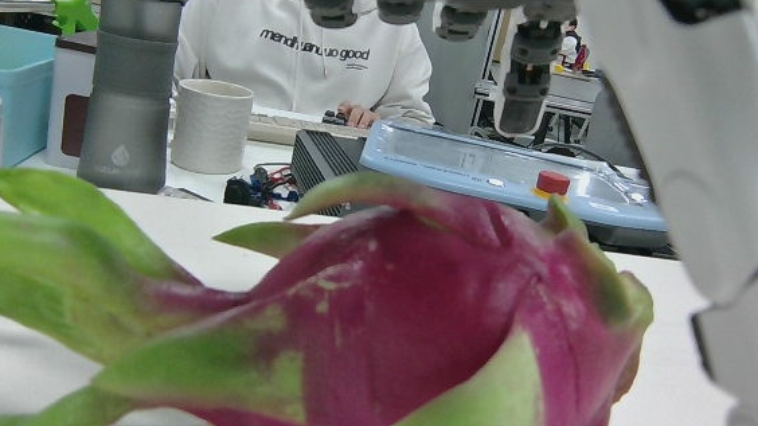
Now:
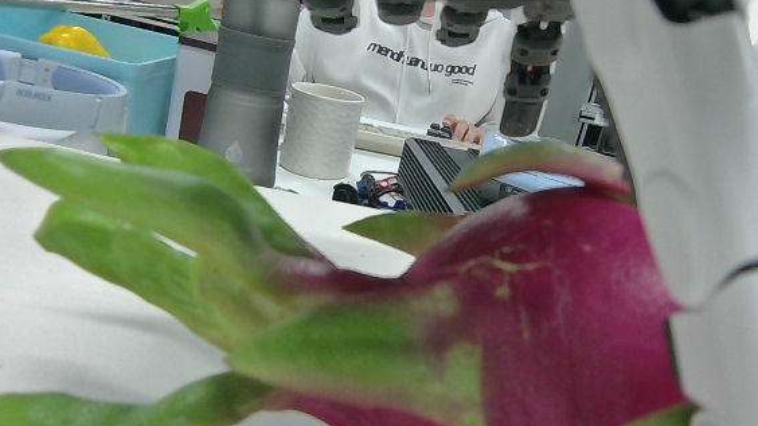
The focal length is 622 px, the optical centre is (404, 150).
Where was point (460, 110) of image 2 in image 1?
[355, 95]
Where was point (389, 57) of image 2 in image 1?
[282, 43]
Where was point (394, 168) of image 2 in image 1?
[288, 159]
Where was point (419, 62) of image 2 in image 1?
[314, 47]
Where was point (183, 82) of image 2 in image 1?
[63, 85]
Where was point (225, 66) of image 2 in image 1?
[106, 70]
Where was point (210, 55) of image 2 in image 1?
[90, 58]
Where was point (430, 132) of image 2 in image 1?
[325, 119]
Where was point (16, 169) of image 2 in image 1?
out of view
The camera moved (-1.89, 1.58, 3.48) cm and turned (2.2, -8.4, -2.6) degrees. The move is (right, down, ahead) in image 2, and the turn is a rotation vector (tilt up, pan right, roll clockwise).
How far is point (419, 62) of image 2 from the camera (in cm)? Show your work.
Match in image 1: (314, 47)
Lens distortion: small
Corrected for the turn = (314, 47) rotated by (-2.2, 8.4, 2.6) degrees = (410, 70)
Disparity in x = 410 - 419 = -9 px, too small to triangulate
Estimated depth ≈ 131.3 cm
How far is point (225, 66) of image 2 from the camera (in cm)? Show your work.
Match in image 1: (106, 70)
Lens distortion: small
Corrected for the turn = (106, 70) rotated by (-2.2, 8.4, 2.6) degrees = (216, 87)
Disparity in y = 87 - 66 = 21 px
Pixels from centre = 87 - 150 = -63 px
Depth = (focal length · move down - pixels from centre · move ahead) / disparity = (622 · 1.58 - (-63) · 3.48) / 21 = (982.76 - (-219.24)) / 21 = 1202 / 21 = 57.2 cm
